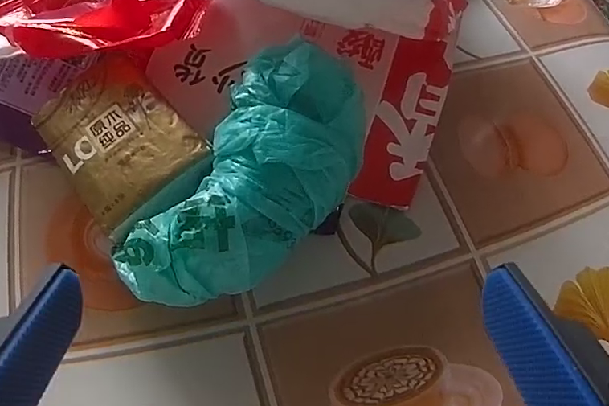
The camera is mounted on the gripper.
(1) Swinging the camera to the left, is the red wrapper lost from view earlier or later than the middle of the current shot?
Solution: later
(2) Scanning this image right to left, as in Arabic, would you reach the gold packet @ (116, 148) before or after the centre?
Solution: after
